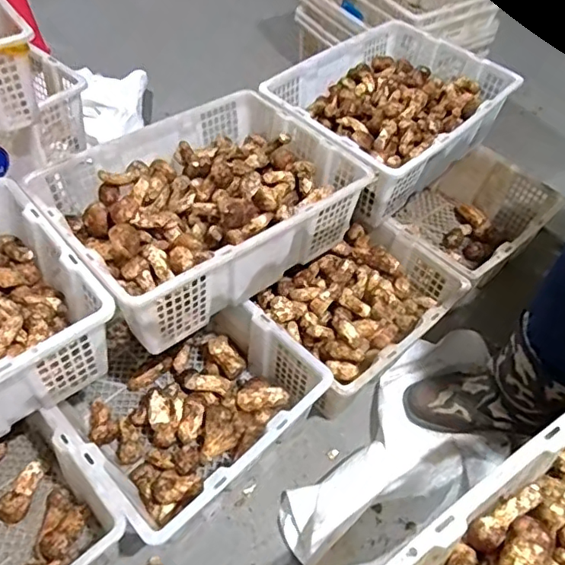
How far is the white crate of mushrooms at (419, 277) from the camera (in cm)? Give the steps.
Endpoints: (314, 408), (457, 272)
Physical size ≈ 38.0 cm
Size in the image = √((457 − 314)² + (408 − 272)²) = 197 px
Focal length ≈ 540 px
Distance from the camera = focal length × physical size ÷ size in the image = 540 × 38.0 ÷ 197 = 104.2 cm
